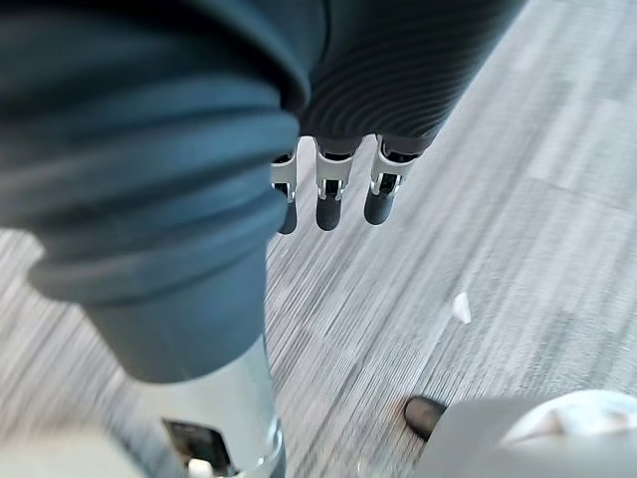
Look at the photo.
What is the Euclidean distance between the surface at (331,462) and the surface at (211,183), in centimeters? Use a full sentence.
A straight line from the surface at (331,462) to the surface at (211,183) would be 57.7 cm long.
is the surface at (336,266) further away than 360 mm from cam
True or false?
true
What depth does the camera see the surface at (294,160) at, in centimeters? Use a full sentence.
The distance between the lens and the surface at (294,160) is 13.0 cm.
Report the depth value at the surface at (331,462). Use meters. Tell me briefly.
The surface at (331,462) is at a depth of 0.499 m.
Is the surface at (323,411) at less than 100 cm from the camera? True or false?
true
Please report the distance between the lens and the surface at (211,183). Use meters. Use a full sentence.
In this image, the depth of the surface at (211,183) is roughly 0.051 m.
